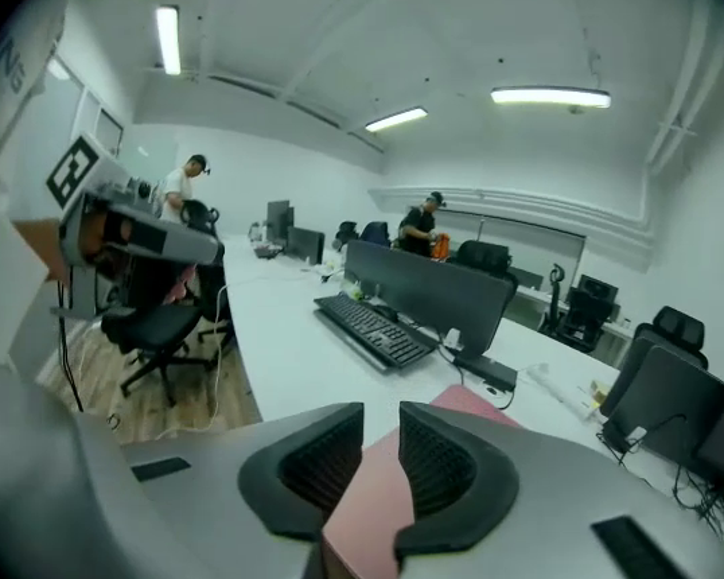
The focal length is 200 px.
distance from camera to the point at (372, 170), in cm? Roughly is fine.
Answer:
449 cm or so.
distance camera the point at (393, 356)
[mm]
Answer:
That's 454 mm.
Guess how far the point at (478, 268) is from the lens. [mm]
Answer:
It's roughly 1183 mm from the lens.
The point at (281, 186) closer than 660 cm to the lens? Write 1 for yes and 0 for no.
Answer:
1
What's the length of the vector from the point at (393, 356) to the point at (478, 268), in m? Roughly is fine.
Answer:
~1.04 m
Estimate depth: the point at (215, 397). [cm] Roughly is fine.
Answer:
I'd say 106 cm.
